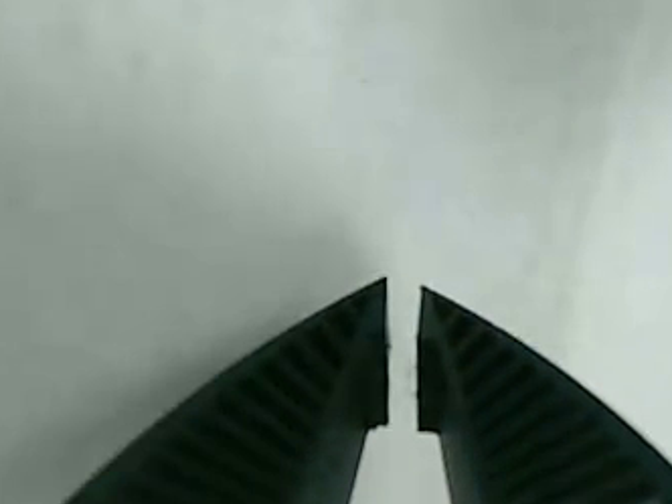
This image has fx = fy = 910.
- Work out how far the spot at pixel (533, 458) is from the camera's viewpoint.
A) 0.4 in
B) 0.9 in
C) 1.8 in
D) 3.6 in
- D
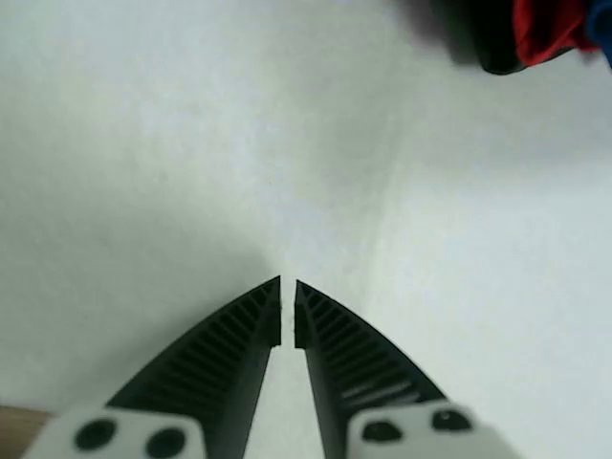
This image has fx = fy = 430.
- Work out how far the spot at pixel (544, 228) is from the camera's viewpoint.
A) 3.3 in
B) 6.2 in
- B
